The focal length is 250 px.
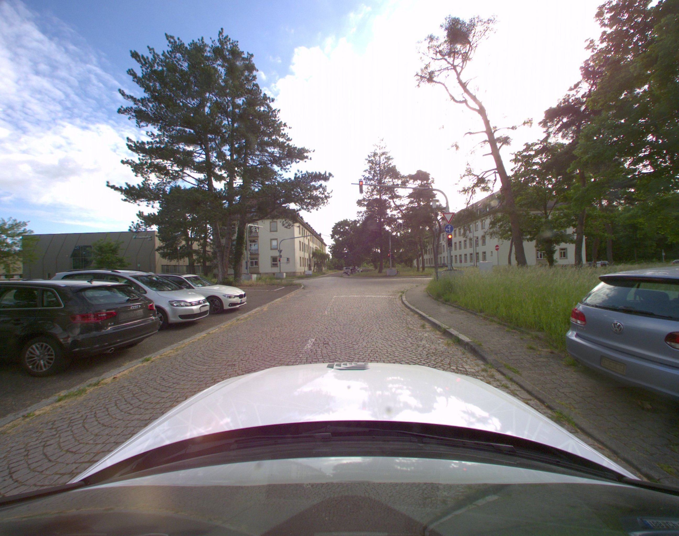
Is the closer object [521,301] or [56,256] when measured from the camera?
[521,301]

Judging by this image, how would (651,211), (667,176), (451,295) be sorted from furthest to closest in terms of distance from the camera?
(651,211)
(667,176)
(451,295)

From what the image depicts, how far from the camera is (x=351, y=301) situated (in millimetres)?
11694

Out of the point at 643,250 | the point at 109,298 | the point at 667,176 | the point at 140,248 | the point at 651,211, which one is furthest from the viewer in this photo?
the point at 643,250

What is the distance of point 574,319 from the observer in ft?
10.7

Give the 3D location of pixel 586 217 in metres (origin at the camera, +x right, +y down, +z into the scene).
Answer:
(22.47, -4.52, 23.51)

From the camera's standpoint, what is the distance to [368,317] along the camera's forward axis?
7.84 metres

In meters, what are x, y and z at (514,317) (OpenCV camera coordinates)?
(3.87, 1.14, 5.77)

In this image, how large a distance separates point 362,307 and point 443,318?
11.3ft

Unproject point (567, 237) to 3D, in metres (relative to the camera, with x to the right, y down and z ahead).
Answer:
(20.93, -2.72, 23.87)

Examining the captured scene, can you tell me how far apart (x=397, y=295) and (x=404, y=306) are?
4.04 meters

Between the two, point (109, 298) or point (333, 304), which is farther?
point (333, 304)

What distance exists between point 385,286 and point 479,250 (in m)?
46.3

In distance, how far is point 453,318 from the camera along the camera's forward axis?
692 centimetres

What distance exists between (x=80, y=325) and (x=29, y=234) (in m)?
42.8

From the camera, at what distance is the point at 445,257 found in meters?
77.7

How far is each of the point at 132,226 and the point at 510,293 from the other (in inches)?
911

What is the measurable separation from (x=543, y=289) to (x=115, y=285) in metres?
9.17

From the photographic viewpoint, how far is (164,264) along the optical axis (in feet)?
177

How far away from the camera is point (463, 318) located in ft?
22.6

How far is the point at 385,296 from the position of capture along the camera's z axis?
44.6ft

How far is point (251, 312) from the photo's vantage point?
32.8 ft

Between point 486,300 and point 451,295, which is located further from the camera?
point 451,295
